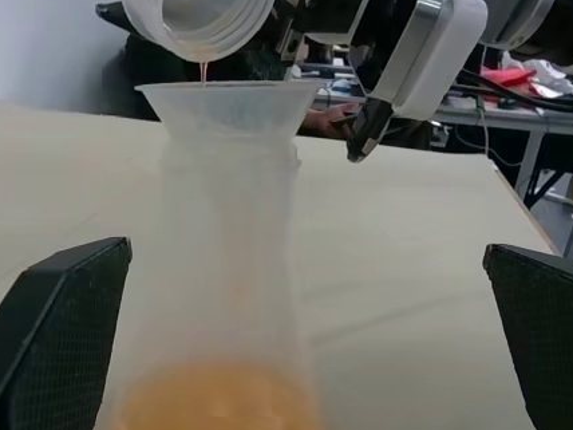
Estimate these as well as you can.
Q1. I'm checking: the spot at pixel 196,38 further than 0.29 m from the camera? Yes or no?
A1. No

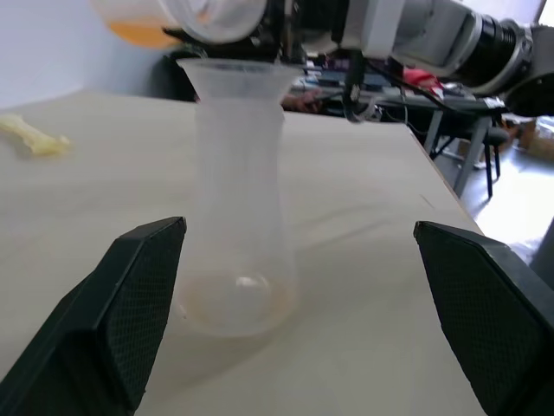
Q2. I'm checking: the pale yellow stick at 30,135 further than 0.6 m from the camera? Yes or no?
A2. No

